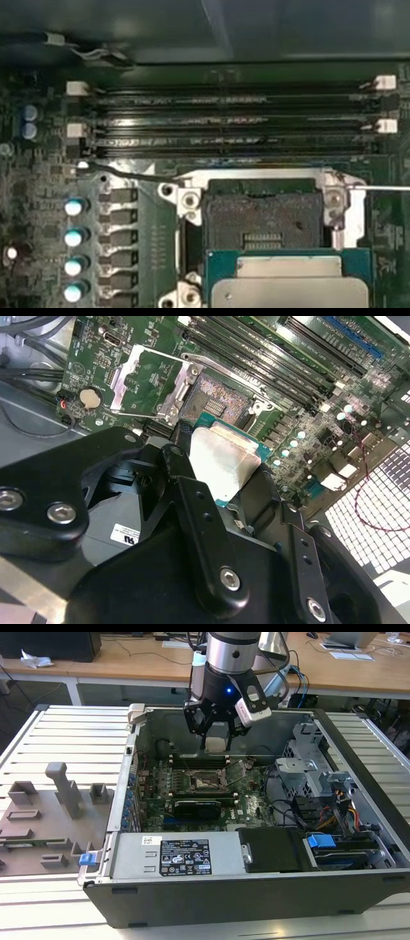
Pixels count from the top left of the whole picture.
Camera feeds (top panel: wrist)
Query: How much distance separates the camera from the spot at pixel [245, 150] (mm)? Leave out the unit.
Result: 276
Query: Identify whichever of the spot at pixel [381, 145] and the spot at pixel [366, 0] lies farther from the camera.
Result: spot at pixel [381, 145]
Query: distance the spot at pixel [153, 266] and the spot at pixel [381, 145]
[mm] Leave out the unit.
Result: 126
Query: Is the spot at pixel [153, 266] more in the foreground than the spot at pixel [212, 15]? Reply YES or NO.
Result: NO.
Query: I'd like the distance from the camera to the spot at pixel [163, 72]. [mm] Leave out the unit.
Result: 282
